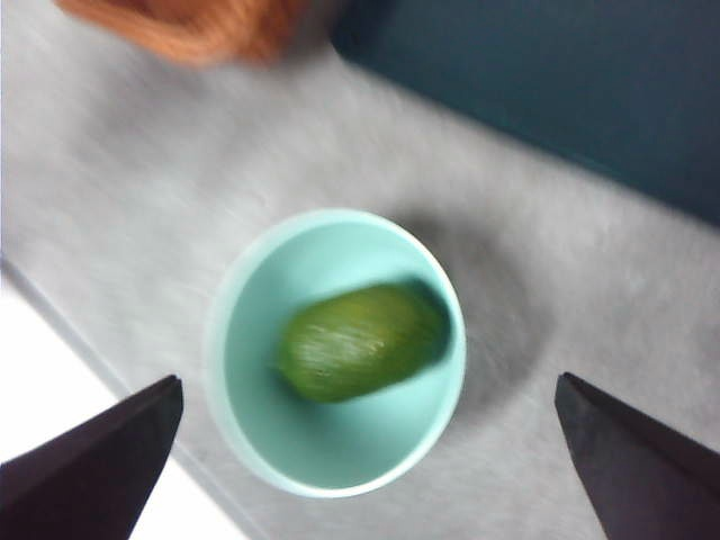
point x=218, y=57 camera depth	28.1 cm
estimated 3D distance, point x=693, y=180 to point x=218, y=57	24.6 cm
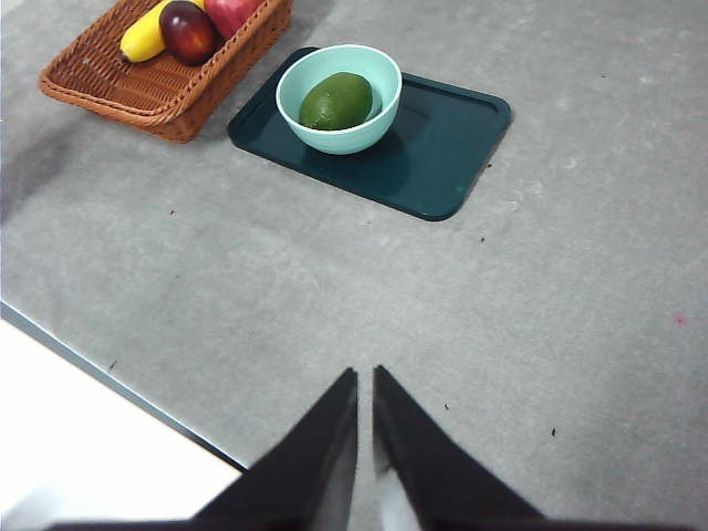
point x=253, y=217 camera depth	48.4 cm
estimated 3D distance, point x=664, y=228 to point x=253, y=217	36.7 cm
